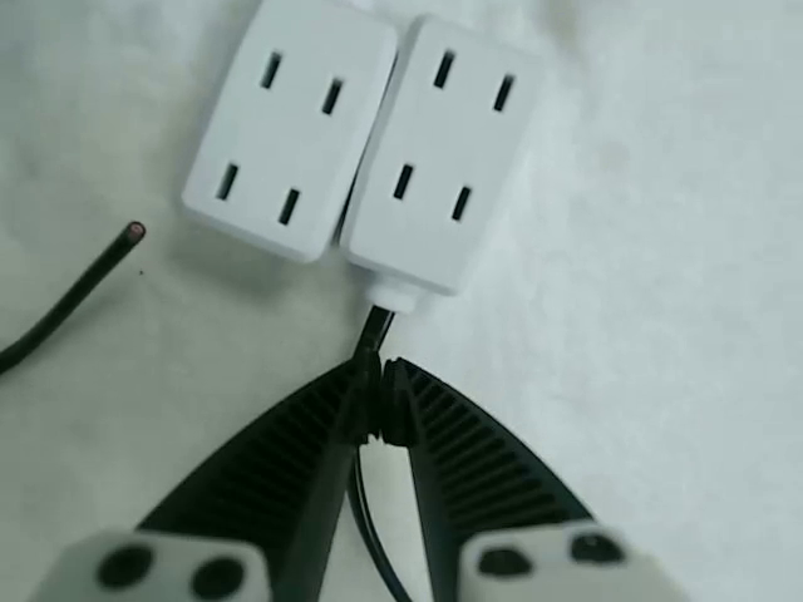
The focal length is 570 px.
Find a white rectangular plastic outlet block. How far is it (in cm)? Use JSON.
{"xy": [271, 176], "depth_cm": 10.8}
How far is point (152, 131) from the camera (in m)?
0.125
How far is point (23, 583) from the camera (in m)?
0.140
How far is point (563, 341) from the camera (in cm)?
13.7
